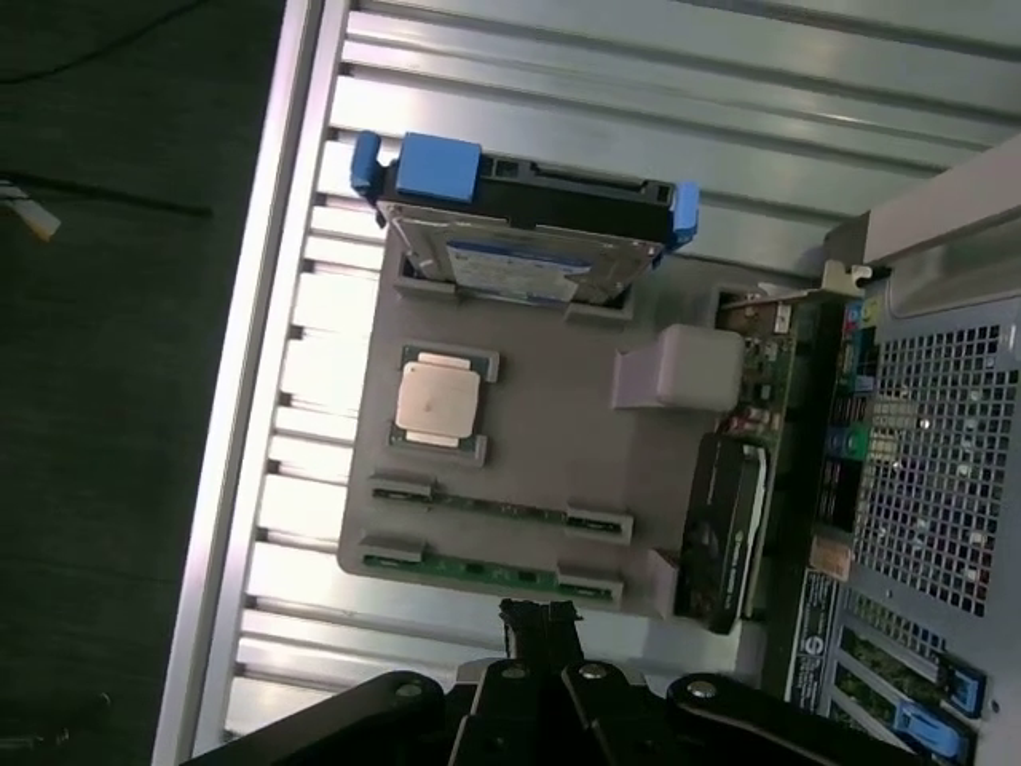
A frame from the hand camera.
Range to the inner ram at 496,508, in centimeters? It's about 35.4 cm away.
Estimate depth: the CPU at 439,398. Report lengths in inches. Its depth is about 13.6 in.
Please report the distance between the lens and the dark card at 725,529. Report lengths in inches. Approximately 11.5 in.
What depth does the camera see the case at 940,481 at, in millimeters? Estimated at 261 mm.
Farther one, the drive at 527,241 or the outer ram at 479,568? My answer is the outer ram.
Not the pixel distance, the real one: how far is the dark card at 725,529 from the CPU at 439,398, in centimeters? The distance is about 16.1 cm.
